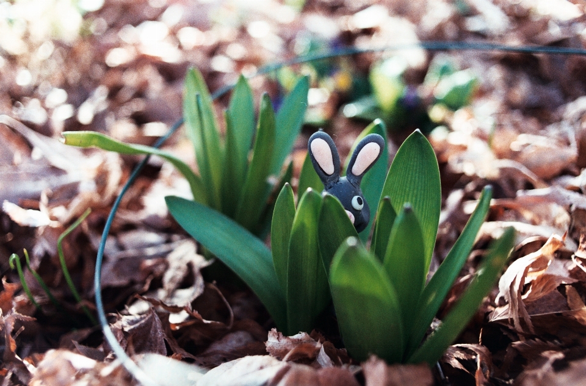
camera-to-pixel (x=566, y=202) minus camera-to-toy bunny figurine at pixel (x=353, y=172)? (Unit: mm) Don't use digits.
eighty-three millimetres
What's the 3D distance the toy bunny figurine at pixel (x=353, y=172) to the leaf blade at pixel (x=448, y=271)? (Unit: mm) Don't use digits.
sixty-eight millimetres
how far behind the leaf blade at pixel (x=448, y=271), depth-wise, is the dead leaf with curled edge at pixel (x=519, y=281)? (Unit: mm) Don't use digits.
forty-four millimetres
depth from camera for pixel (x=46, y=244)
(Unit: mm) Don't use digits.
four hundred eleven millimetres
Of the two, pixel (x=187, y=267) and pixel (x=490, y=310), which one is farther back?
pixel (x=187, y=267)
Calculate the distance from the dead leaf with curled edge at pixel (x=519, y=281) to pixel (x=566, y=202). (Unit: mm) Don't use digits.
ninety-three millimetres
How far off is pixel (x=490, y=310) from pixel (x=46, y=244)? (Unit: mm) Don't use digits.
two hundred ninety-nine millimetres
